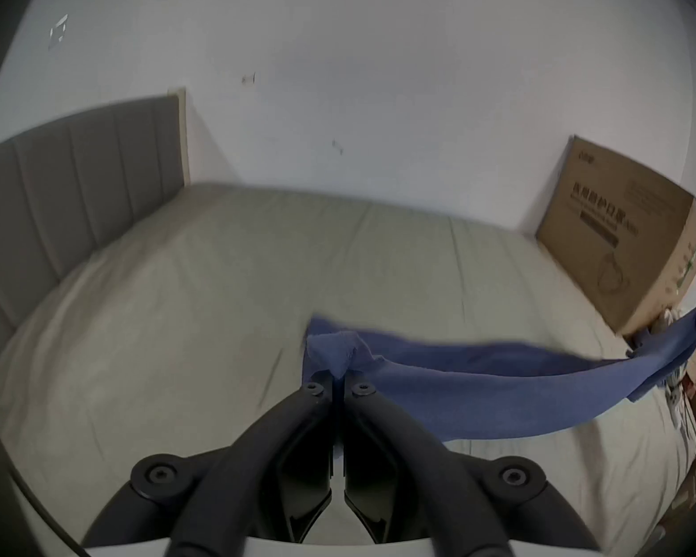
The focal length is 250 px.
Identify whichever of point (205, 251) and point (267, 59) lies farther from the camera.
Point (267, 59) lies farther out.

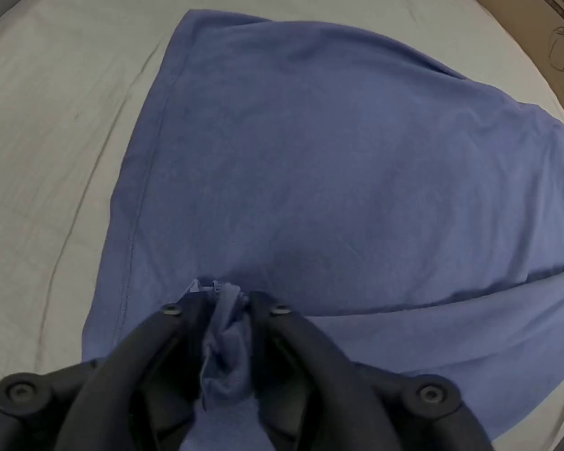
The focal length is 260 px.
Identify whichever of point (237, 252) and point (453, 210) lies farther from the camera.
Point (453, 210) lies farther out.

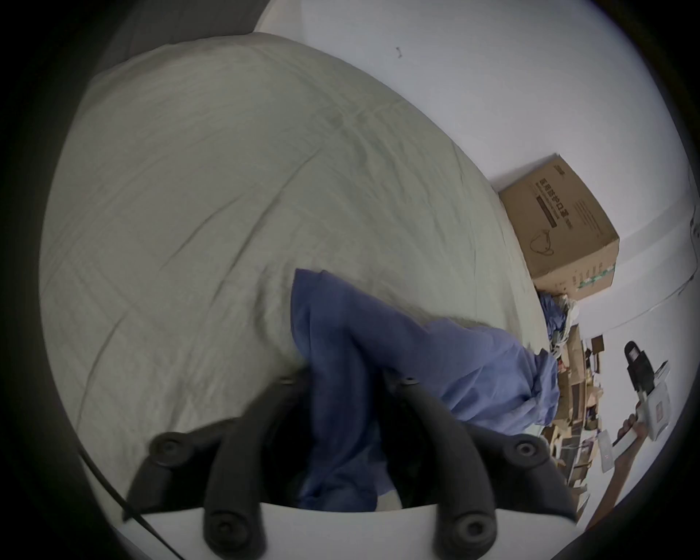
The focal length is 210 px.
Identify whichever of point (417, 150) and point (292, 111) lies farther from the camera.
Point (417, 150) lies farther out.

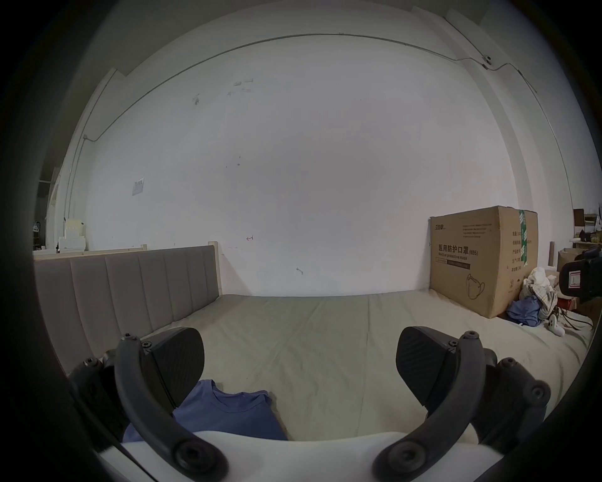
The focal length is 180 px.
Identify whichever of point (285, 368) and point (215, 164) lies farther from the camera.
Point (215, 164) lies farther out.

